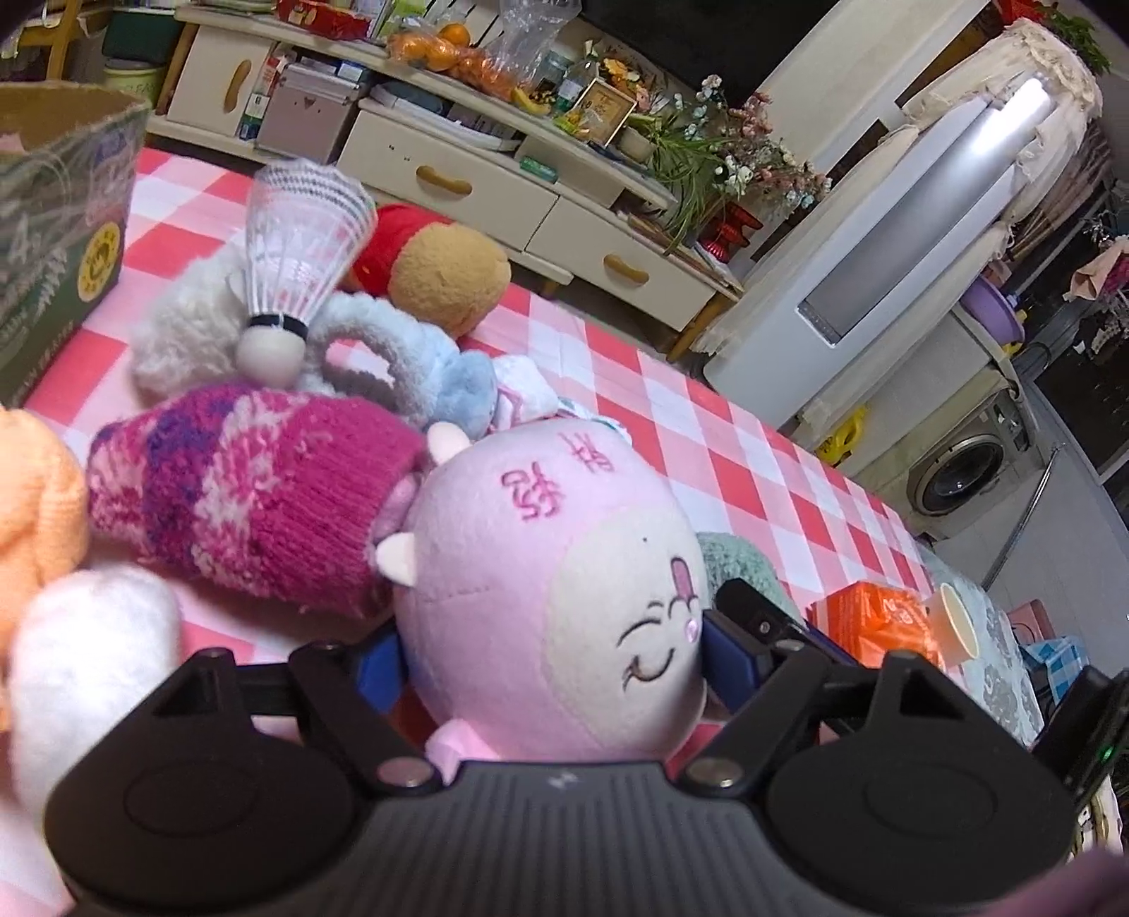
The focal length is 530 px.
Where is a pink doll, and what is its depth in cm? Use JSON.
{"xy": [547, 565], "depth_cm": 9.8}
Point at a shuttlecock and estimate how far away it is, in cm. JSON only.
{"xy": [311, 218], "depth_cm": 14.7}
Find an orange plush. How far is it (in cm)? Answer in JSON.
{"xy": [437, 269], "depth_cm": 23.3}
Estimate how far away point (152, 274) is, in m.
0.189
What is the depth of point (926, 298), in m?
1.168
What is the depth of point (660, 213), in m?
1.186
